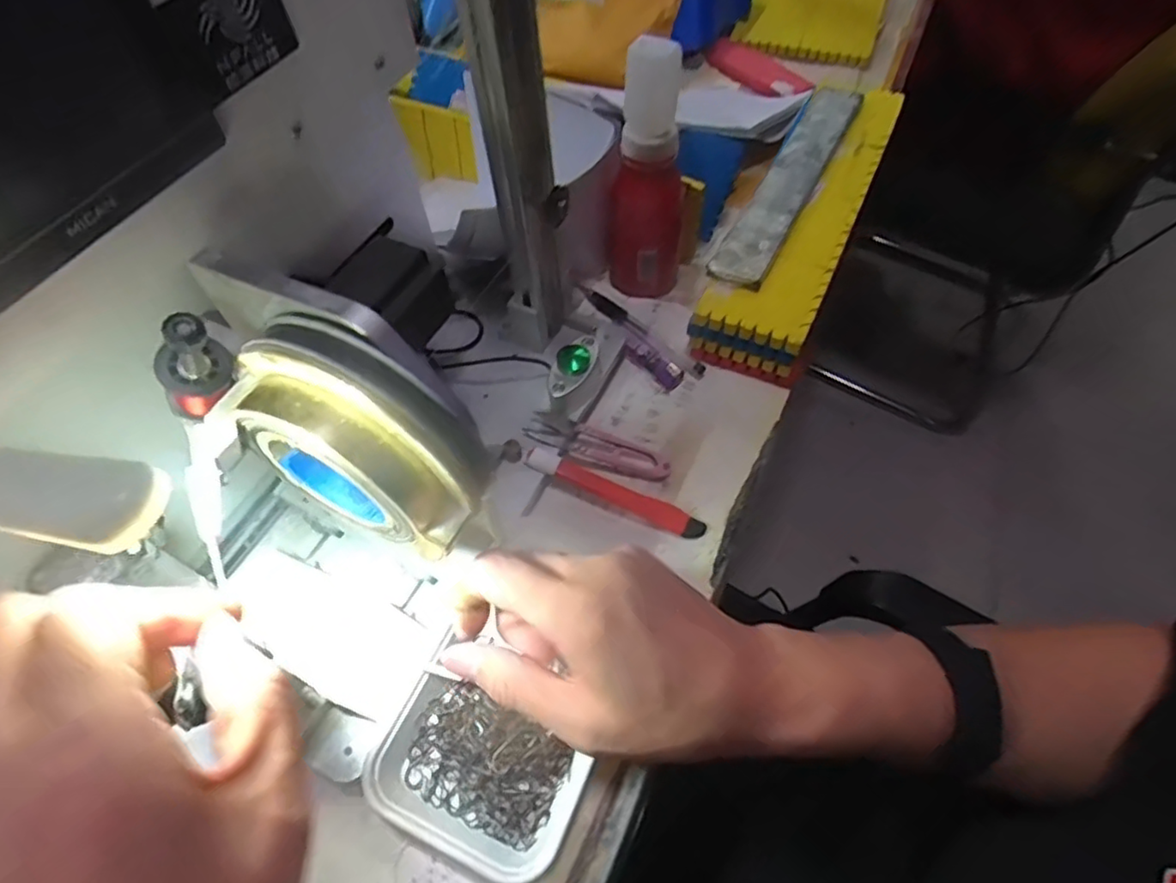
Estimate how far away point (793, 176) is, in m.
0.513
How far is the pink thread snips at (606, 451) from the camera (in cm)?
43.0
